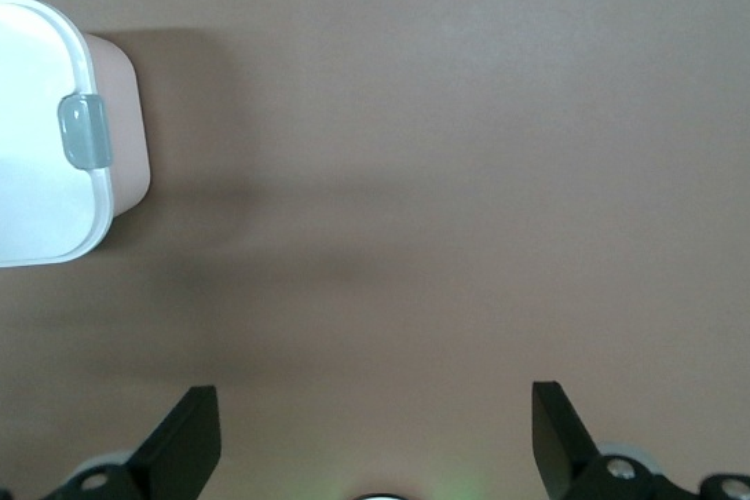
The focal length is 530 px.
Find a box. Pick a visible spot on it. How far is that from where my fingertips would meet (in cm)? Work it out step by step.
Where the fingertips would meet: at (376, 392), depth: about 16.4 cm
Box: at (117, 130), depth: about 52.9 cm
Ahead = object depth - fingertip depth = 52.9 - 16.4 = 36.5 cm
Right of the fingertips: about -28.3 cm
Down from the fingertips: about -12.8 cm
Distance = sqrt(ahead^2 + right^2 + down^2) = sqrt(36.5^2 + (-28.3)^2 + (-12.8)^2) = 47.9 cm
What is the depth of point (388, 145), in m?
0.618
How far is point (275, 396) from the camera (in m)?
0.683
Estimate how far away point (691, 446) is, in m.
0.690
